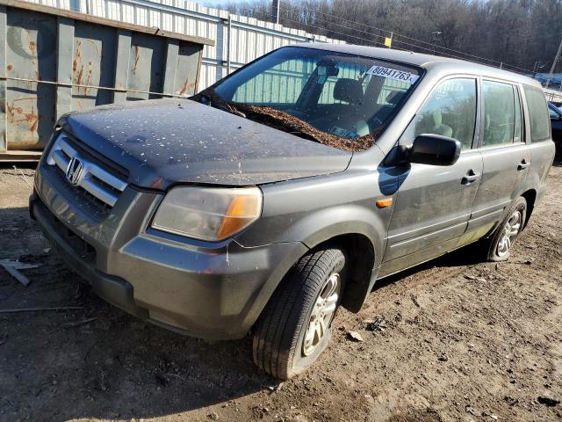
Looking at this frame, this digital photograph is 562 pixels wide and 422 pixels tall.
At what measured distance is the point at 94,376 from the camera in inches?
95.7

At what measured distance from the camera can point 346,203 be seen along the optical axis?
249 cm

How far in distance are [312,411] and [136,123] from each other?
1.82 metres

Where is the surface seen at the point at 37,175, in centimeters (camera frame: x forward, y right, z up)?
(280, -146, 21)

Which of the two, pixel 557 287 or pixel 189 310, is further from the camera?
pixel 557 287

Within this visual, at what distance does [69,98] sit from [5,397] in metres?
4.28

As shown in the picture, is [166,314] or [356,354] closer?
[166,314]

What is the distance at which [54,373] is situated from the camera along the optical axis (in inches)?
94.8

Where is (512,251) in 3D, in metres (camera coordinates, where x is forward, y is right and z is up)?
(5.39, 2.67, -0.46)

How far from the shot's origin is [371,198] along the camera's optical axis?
2633 millimetres

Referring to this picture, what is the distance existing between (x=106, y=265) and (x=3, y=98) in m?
4.11

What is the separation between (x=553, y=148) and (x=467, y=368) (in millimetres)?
3027

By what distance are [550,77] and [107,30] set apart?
35.1 metres

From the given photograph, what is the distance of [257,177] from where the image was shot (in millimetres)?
2188

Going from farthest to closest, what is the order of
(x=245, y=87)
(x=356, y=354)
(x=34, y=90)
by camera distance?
(x=34, y=90) → (x=245, y=87) → (x=356, y=354)

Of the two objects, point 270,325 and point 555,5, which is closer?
point 270,325

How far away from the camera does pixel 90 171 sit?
2.34m

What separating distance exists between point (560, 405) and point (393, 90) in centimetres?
217

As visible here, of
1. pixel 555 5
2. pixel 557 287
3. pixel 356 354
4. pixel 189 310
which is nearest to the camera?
pixel 189 310

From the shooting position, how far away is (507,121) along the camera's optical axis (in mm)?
4012

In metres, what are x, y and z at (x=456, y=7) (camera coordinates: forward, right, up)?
(45.88, 17.22, 19.98)

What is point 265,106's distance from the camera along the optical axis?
329cm

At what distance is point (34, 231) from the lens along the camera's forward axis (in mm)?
3877
